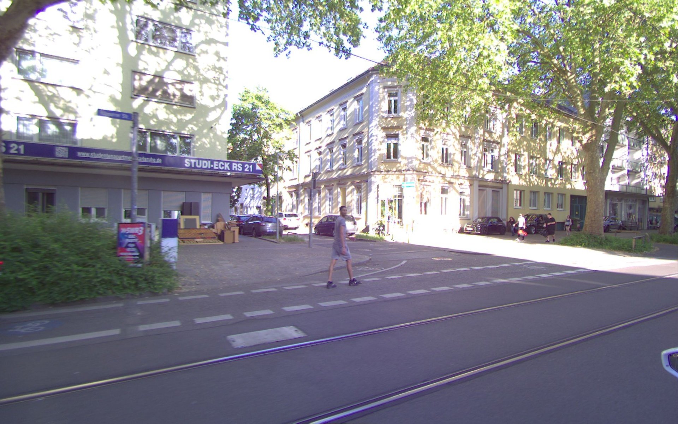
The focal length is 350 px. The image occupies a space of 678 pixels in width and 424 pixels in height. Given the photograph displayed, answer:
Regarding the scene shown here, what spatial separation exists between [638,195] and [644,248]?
4083 cm

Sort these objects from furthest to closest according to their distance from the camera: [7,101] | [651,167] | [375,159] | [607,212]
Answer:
[651,167] → [607,212] → [375,159] → [7,101]

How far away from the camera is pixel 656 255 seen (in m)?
14.9

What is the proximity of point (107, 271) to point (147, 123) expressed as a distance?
45.5 ft

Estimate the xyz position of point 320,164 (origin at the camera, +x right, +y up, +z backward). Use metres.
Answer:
(-2.14, 4.96, -35.44)

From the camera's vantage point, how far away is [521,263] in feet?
38.5

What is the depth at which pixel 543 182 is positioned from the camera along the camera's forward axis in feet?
121

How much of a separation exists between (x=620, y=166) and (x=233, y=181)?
50659mm

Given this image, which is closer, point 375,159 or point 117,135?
point 117,135

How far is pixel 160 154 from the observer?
1693 cm

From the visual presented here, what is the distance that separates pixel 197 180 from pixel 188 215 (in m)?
1.97

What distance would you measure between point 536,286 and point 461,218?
2366 cm

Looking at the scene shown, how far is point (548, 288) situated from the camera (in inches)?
297

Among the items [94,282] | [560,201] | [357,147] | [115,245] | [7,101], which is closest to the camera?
[94,282]

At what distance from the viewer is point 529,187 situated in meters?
35.5

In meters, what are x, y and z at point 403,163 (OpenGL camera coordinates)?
(4.87, 3.89, -27.38)

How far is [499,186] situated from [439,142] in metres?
8.19

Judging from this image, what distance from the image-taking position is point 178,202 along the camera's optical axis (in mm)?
18744

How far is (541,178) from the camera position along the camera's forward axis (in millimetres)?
36615

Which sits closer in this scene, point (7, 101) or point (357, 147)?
point (7, 101)

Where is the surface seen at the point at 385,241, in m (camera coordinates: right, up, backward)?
(2.54, -1.49, -20.12)

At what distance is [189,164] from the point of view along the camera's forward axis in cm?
1762

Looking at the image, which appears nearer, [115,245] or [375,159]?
[115,245]
